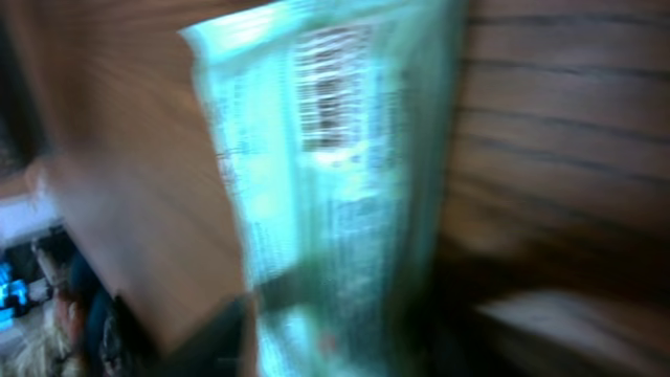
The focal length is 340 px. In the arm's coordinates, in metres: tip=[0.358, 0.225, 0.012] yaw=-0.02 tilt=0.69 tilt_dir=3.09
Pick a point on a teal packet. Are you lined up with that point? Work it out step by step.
Teal packet: at (325, 73)
Where the gripper would land if lowered straight down: (331, 311)
Gap right in the picture ≈ -0.001 m
Gap up in the picture ≈ 0.063 m
Picture right, in the arm's axes = (cos(yaw), sin(yaw)) = (cos(-0.02), sin(-0.02)) = (1.000, -0.020)
Picture up, in the arm's axes = (-sin(yaw), cos(yaw)) = (0.020, 1.000)
Move = gap right × picture right + gap up × picture up = -0.001 × (1.000, -0.020) + 0.063 × (0.020, 1.000) = (0.000, 0.063) m
Goal = tip + move = (0.358, 0.225) + (0.000, 0.063) = (0.358, 0.288) m
Distance to move = √(0.000² + 0.063²) = 0.063 m
Lined up (within 0.02 m)? 0.063 ≥ 0.02, so no
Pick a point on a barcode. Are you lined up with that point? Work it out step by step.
Barcode: at (331, 50)
Where the gripper would land if lowered straight down: (331, 311)
Gap right in the picture ≈ 0.000 m
Gap up in the picture ≈ 0.067 m
Picture right, in the arm's axes = (cos(yaw), sin(yaw)) = (cos(-0.02), sin(-0.02)) = (1.000, -0.020)
Picture up, in the arm's axes = (-sin(yaw), cos(yaw)) = (0.020, 1.000)
Move = gap right × picture right + gap up × picture up = 0.000 × (1.000, -0.020) + 0.067 × (0.020, 1.000) = (0.001, 0.067) m
Goal = tip + move = (0.358, 0.225) + (0.001, 0.067) = (0.359, 0.292) m
Distance to move = √(0.001² + 0.067²) = 0.067 m
Lined up (within 0.02 m)? 0.067 ≥ 0.02, so no
